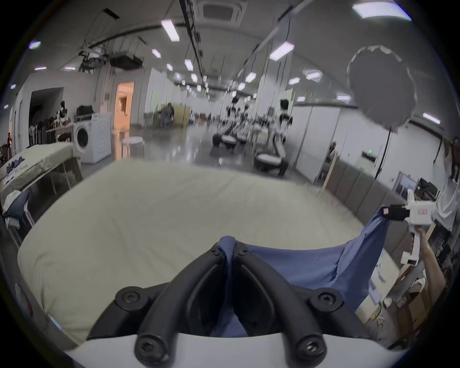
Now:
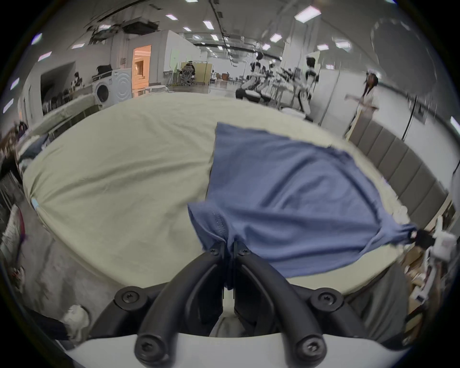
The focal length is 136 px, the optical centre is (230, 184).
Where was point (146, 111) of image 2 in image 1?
[118, 212]
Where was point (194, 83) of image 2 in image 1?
[173, 125]
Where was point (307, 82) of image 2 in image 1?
[281, 126]
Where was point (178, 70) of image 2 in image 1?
[158, 111]
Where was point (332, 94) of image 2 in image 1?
[305, 132]
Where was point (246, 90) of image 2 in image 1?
[223, 135]
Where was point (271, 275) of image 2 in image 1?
on the gripper
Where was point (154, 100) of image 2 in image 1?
[126, 182]
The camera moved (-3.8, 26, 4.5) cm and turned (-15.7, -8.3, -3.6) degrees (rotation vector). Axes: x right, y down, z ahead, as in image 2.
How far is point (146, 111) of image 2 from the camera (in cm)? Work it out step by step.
Match in image 1: (118, 212)
Lens distortion: too large to triangulate
Depth: about 44.2 cm
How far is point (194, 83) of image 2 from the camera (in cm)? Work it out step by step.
Match in image 1: (173, 125)
Lens distortion: too large to triangulate
Depth: about 580.8 cm
